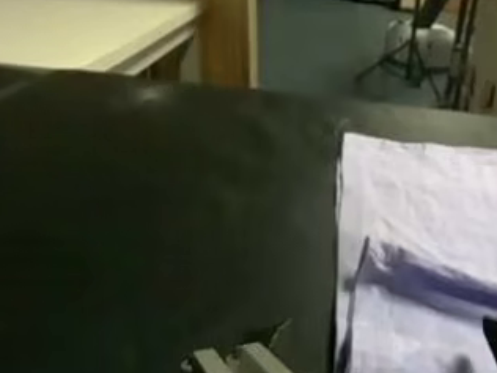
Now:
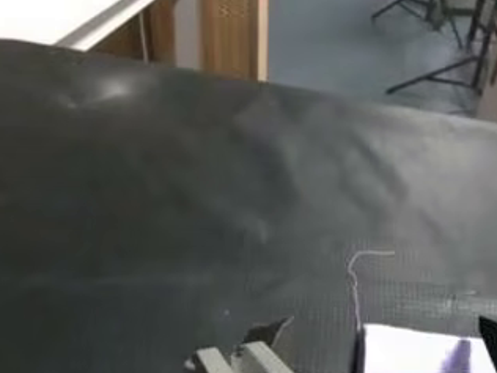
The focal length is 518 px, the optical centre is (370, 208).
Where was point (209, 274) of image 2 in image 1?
[219, 179]
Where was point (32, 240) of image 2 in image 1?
[108, 164]
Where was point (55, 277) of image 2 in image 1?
[126, 180]
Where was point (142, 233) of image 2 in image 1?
[176, 162]
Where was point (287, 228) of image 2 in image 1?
[268, 159]
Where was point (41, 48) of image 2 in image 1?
[95, 73]
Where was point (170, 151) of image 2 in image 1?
[190, 125]
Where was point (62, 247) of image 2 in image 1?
[127, 168]
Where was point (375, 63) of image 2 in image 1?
hidden
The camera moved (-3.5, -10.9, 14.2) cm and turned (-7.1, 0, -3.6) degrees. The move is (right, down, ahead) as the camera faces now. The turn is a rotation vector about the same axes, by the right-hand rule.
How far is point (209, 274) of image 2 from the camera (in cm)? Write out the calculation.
Match in image 1: (219, 179)
Lens distortion: small
Without the rotation = (219, 179) rotated by (7.1, 0, 3.6) degrees = (221, 104)
Parallax in y = 104 - 274 = -170 px
Pixels from centre = 104 - 208 = -104 px
Depth = (focal length * move down - pixels from centre * move ahead) / parallax = (518 * (-10.9) - (-104) * 14.2) / (-170) = (-5646.2 - (-1476.8)) / (-170) = -4169.4 / (-170) = 24.5 cm
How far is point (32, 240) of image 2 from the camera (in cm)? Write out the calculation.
Match in image 1: (108, 164)
Lens distortion: small
Without the rotation = (108, 164) rotated by (7.1, 0, 3.6) degrees = (108, 81)
Parallax in y = 81 - 240 = -159 px
Pixels from centre = 81 - 208 = -127 px
Depth = (focal length * move down - pixels from centre * move ahead) / parallax = (518 * (-10.9) - (-127) * 14.2) / (-159) = (-5646.2 - (-1803.4)) / (-159) = -3842.8 / (-159) = 24.2 cm
